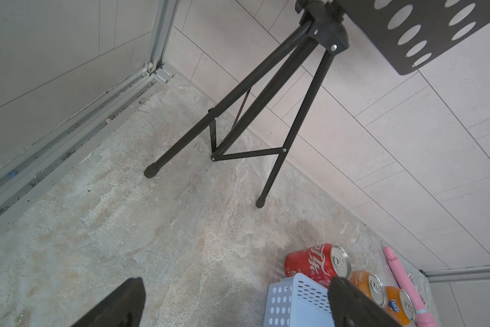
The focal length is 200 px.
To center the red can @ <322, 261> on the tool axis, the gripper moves 14.4 centimetres to the right and 19.5 centimetres down.
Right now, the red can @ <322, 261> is 29.9 centimetres from the gripper tips.
